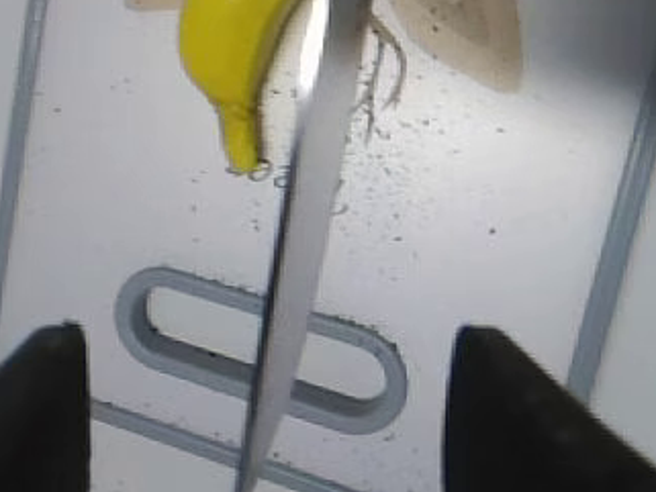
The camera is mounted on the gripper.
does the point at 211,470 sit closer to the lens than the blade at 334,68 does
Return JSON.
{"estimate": false}

